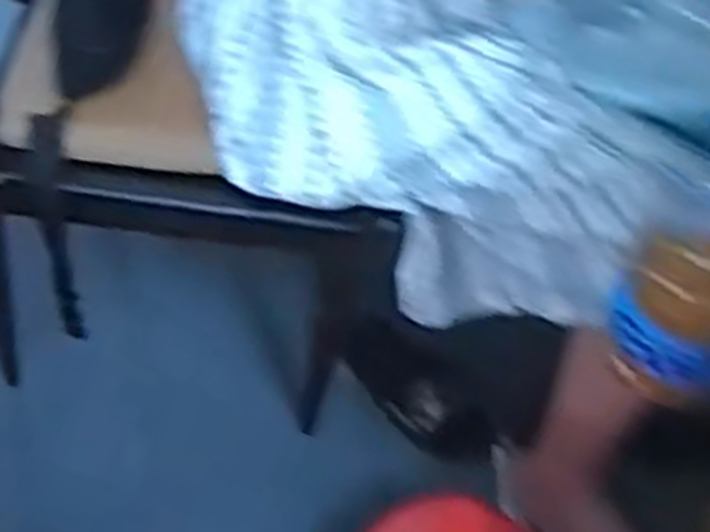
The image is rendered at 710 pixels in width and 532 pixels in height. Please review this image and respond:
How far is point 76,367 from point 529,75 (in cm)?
63.0

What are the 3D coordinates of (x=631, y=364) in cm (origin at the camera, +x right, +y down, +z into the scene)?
(18.5, 6.7, 81.4)

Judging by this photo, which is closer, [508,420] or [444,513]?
[444,513]

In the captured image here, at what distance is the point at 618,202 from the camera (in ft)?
3.218

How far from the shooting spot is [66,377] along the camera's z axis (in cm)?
129.1

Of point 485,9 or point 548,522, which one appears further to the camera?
point 548,522

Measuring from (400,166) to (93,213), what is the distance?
1.046 feet

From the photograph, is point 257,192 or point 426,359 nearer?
point 257,192

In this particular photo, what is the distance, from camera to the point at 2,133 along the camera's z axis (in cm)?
102.4

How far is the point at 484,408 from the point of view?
1.301 m

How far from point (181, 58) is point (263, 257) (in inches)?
11.03

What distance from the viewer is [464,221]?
41.31 inches

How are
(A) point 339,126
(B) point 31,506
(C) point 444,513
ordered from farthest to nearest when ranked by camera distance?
(B) point 31,506 → (C) point 444,513 → (A) point 339,126

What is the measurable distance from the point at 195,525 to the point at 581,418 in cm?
45.6

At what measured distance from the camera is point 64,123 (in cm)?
104.2

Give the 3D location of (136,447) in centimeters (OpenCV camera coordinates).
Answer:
(-26.1, 21.7, 130.1)

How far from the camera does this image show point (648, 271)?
2.540 feet

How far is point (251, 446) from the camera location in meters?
1.309

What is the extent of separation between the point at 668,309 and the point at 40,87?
63.8cm

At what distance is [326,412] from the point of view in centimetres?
130.9

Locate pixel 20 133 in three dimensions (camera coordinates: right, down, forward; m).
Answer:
(-0.320, -0.128, 1.027)

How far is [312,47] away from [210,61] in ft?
0.348

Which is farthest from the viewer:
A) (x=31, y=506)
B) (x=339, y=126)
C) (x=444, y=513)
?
(x=31, y=506)
